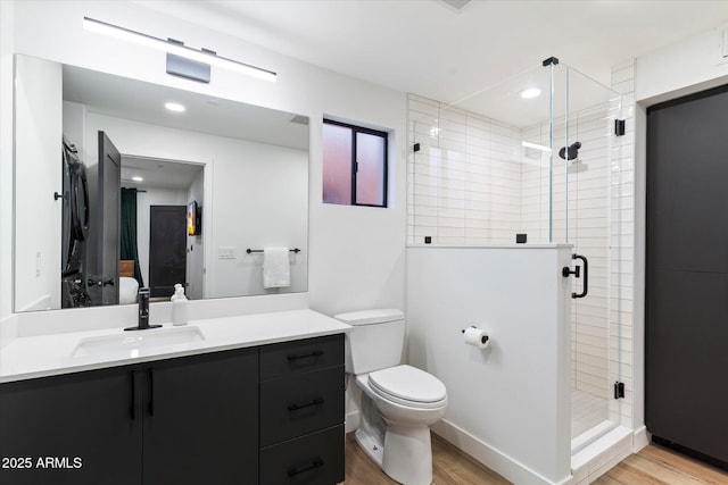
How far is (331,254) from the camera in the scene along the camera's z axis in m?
2.34

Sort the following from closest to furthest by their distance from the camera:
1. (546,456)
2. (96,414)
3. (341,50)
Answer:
(96,414) < (546,456) < (341,50)

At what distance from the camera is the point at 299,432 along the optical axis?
64.0 inches

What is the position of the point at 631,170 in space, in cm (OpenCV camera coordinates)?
(172, -46, 220)

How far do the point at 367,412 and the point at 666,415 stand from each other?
187 cm

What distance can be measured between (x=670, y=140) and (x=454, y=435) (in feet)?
7.59

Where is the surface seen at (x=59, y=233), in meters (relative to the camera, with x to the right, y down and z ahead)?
(-1.41, -0.04, 1.59)

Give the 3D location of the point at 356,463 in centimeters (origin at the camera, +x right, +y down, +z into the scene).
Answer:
(-4, 132, 204)

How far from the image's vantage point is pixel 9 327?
1421mm

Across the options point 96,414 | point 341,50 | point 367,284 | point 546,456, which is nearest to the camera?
point 96,414

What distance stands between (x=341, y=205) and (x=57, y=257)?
1559 millimetres

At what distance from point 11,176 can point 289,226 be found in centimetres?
127

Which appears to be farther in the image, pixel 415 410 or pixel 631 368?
pixel 631 368

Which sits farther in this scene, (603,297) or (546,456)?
(603,297)

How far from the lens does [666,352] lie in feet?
7.00

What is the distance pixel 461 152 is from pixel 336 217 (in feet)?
4.03

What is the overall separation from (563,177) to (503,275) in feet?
2.35

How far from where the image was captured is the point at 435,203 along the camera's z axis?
2773 millimetres

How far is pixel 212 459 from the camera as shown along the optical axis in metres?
1.42

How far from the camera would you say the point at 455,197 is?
9.10 ft

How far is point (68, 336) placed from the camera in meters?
1.53

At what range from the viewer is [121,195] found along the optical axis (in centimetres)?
173
